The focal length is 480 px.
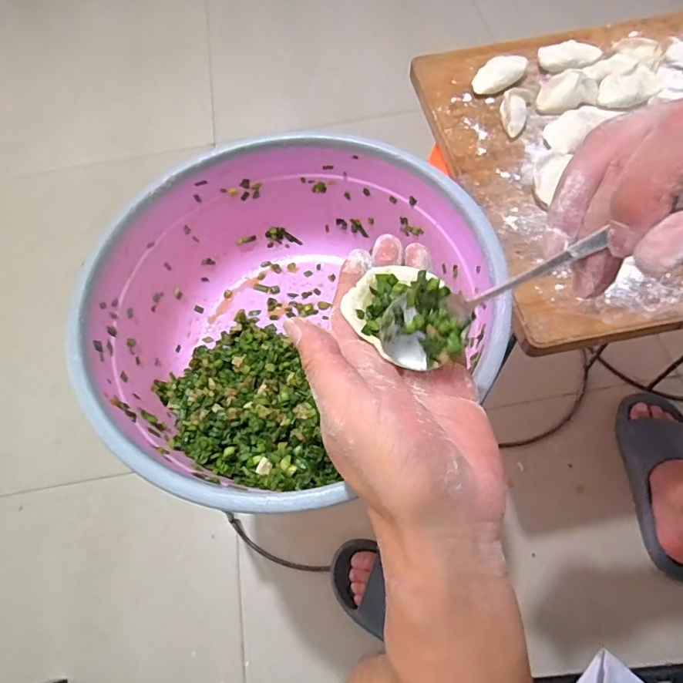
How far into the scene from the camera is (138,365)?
1.222 feet

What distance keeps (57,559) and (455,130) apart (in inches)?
32.70

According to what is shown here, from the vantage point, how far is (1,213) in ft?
3.877

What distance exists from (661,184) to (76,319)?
33.0 cm

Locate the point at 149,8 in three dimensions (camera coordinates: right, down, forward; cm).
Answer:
(-67.1, -116.5, 168.5)

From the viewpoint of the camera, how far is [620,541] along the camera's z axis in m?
0.733

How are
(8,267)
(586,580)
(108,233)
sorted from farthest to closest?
(8,267) → (586,580) → (108,233)

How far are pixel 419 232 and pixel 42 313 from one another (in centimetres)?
96.2

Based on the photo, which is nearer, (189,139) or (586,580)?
(586,580)

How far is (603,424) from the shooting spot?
2.693ft

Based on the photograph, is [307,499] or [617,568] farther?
[617,568]

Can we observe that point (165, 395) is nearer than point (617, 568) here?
Yes

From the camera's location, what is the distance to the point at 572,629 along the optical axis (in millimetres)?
677

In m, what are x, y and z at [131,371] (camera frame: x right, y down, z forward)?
(-0.157, 0.023, 0.361)

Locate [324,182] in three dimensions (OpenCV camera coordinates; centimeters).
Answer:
(-1.5, -13.9, 42.1)

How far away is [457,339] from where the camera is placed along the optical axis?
23.7 centimetres

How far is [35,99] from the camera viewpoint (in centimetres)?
150.2

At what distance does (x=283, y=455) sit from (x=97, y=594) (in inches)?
23.95

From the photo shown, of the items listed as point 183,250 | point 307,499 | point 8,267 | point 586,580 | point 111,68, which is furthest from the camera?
point 111,68

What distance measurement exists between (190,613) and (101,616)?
5.17 inches

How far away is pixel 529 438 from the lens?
813 millimetres

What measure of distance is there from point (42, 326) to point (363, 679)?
3.295ft

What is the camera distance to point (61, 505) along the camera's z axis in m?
0.784
